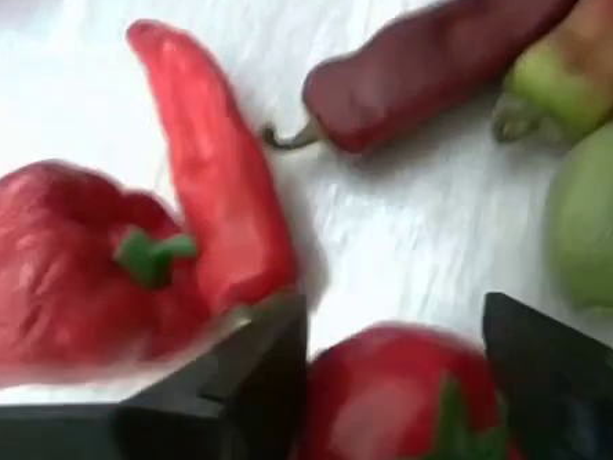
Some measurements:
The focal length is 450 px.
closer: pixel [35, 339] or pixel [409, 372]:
Pixel [409, 372]
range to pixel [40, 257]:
0.12 m
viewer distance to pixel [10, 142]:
0.24 m
